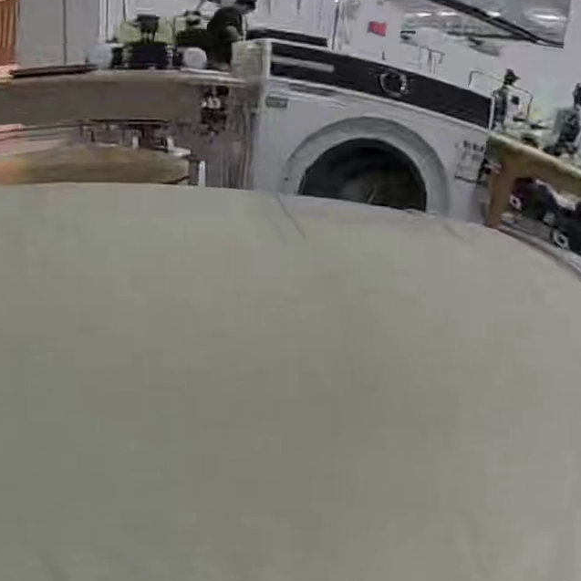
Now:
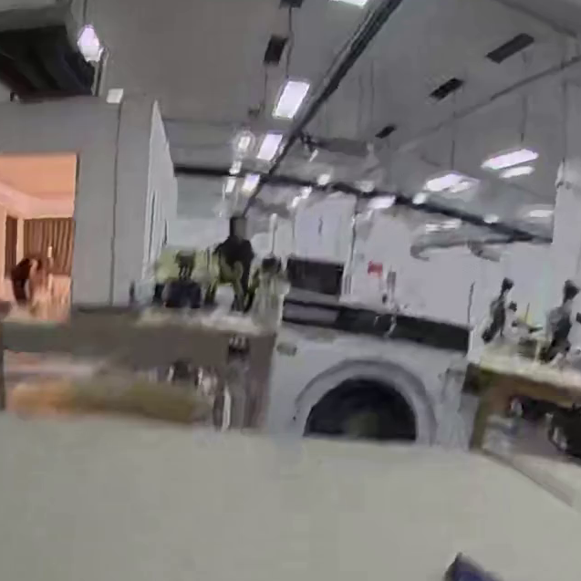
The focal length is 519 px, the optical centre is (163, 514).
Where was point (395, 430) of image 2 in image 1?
[404, 201]
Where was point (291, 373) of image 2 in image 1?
[281, 129]
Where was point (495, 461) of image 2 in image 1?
[528, 245]
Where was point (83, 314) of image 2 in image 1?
[28, 77]
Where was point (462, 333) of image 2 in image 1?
[483, 103]
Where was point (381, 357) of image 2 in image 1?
[388, 118]
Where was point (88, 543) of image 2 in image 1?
[29, 324]
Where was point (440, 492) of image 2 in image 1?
[478, 269]
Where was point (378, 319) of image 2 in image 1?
[385, 76]
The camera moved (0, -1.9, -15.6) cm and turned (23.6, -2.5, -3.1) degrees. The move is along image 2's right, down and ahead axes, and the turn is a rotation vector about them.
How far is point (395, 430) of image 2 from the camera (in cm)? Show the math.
Same point in image 1: (404, 201)
Lens distortion: too large to triangulate
Depth by eye ≈ 144.0 cm
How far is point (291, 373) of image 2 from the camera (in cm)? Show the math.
Same point in image 1: (281, 129)
Lens distortion: too large to triangulate
Depth by eye ≈ 136.1 cm
